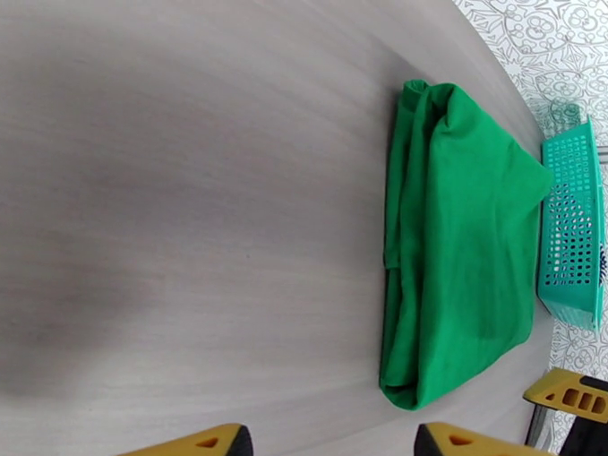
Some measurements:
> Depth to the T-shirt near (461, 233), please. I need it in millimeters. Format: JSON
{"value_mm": 252}
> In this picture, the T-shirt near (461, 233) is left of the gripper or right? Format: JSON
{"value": "right"}
